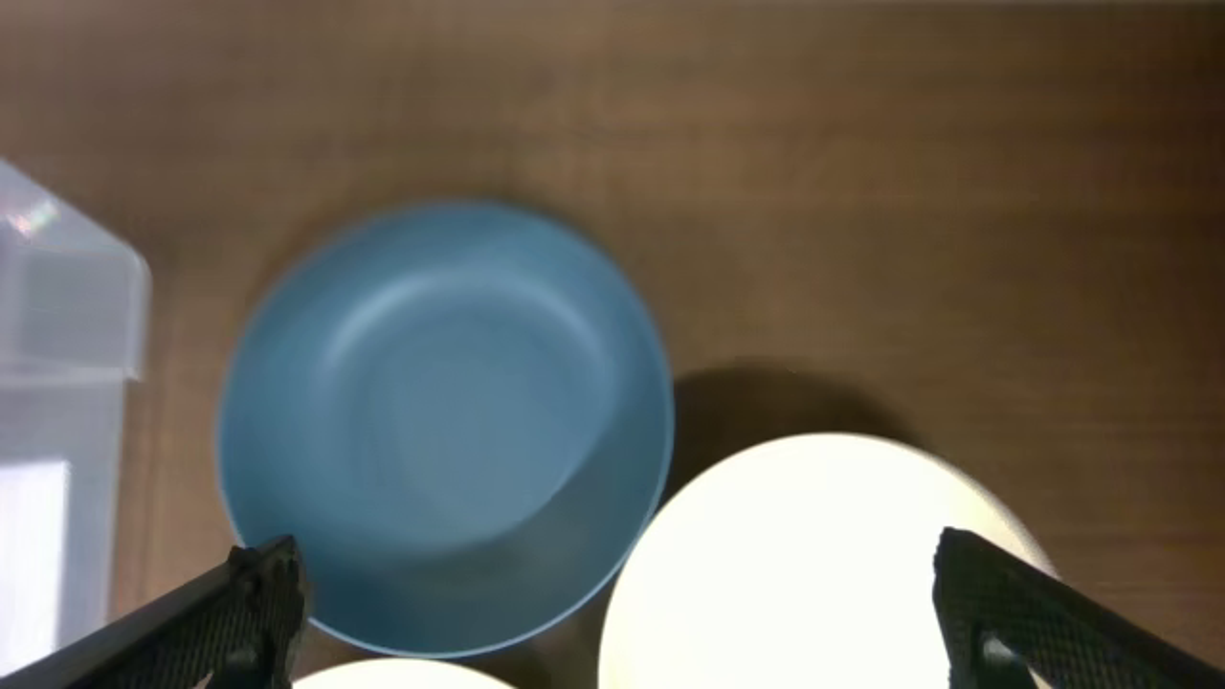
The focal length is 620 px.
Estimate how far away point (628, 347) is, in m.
0.297
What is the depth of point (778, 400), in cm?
32.1
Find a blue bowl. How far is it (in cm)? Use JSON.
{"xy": [445, 414], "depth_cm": 31.7}
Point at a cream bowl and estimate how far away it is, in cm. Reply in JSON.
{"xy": [824, 555], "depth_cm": 30.2}
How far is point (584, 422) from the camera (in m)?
0.315
